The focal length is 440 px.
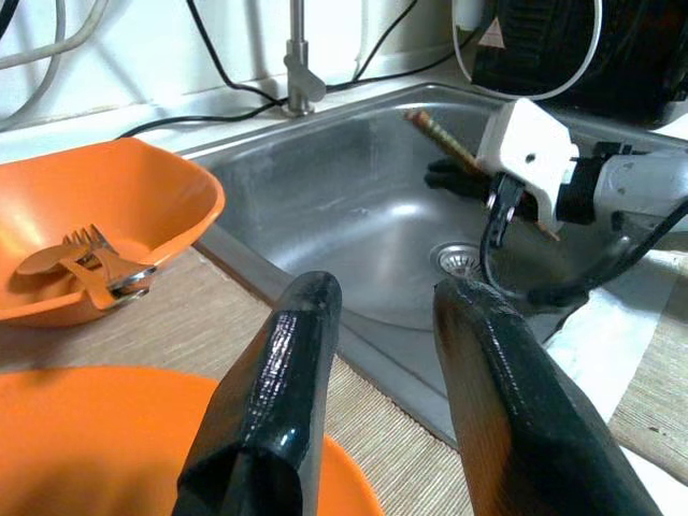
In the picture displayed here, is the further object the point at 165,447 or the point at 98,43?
the point at 98,43

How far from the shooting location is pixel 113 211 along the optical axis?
31.9 centimetres

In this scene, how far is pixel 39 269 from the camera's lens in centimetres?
26.8

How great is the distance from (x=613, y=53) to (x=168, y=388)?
2.119 ft

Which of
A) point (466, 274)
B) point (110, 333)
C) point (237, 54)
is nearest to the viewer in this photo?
point (110, 333)

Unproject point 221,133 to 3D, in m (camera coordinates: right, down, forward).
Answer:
(-0.148, -0.147, 0.504)

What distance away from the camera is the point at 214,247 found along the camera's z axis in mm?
321

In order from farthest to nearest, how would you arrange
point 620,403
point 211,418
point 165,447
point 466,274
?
point 466,274 > point 620,403 > point 165,447 > point 211,418

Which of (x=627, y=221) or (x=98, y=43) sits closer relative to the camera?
(x=627, y=221)

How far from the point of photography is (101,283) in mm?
190

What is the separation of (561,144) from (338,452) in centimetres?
24.6

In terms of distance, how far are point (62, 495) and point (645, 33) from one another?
2.316 feet

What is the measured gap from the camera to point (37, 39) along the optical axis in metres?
0.389

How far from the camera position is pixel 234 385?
0.217 feet

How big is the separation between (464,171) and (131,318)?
0.805 feet

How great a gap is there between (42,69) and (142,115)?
96 millimetres

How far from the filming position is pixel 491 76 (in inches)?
26.65

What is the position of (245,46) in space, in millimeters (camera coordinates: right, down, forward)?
(-129, -267, 540)

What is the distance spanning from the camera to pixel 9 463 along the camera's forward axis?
17.7 centimetres

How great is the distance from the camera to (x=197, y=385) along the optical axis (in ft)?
0.677

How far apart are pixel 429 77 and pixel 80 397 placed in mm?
695

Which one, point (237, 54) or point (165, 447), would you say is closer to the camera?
point (165, 447)

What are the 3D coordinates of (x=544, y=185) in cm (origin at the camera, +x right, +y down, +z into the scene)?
(13.2, -5.1, 29.4)
